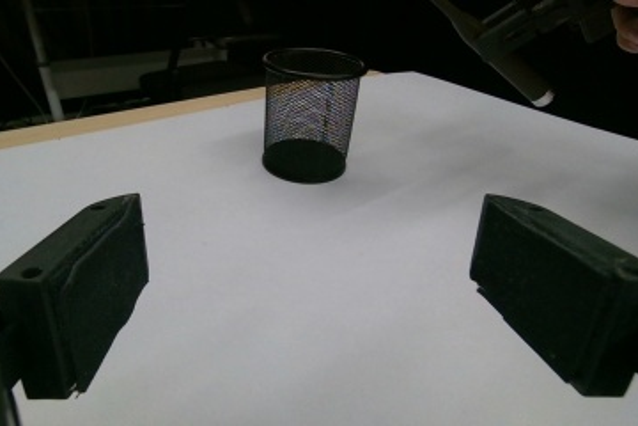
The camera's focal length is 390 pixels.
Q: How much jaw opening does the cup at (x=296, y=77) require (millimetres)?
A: 76 millimetres
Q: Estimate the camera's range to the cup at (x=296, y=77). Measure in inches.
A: 11.8 inches
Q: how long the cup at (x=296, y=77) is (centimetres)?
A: 12.7 centimetres
